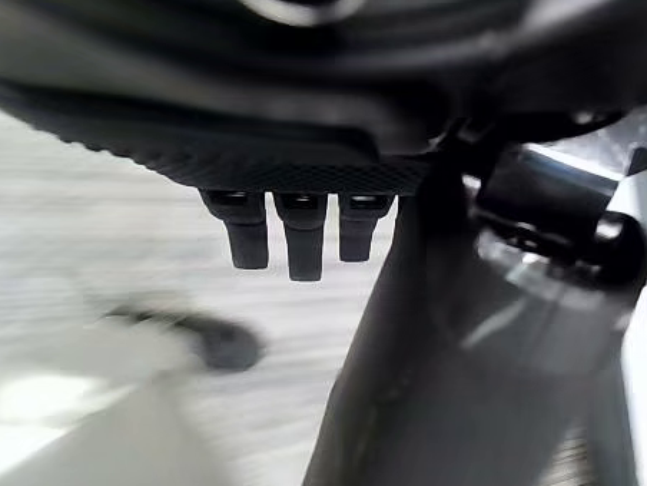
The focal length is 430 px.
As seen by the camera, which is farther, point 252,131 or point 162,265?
point 162,265

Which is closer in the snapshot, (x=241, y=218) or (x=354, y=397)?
(x=354, y=397)

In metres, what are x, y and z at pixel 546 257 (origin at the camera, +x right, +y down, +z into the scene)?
(0.031, 0.002, 0.058)

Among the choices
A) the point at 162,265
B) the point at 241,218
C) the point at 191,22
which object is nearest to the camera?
the point at 191,22

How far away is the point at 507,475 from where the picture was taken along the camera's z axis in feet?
0.215

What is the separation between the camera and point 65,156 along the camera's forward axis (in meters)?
0.559

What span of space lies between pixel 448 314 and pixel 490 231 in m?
0.013

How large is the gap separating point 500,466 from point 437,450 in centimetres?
1.0

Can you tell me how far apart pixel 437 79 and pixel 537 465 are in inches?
2.34

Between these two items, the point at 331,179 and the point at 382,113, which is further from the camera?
the point at 331,179

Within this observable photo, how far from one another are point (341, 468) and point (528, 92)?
0.070 m

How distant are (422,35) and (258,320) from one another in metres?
0.549

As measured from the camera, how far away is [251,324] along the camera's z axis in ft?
1.872

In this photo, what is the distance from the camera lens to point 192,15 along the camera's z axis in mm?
49

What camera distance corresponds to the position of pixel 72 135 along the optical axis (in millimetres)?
67

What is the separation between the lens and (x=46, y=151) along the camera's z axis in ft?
1.828

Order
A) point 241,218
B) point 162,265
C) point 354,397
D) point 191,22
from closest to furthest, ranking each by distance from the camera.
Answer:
1. point 191,22
2. point 354,397
3. point 241,218
4. point 162,265

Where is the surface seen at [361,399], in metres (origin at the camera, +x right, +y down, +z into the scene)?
(0.007, 0.028, 0.075)

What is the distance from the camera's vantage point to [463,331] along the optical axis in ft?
0.201

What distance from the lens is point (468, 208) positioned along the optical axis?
0.200 ft

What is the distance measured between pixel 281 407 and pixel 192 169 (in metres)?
0.535

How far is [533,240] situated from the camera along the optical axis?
0.061 metres

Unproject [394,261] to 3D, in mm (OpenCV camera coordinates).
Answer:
(12, 3, 72)
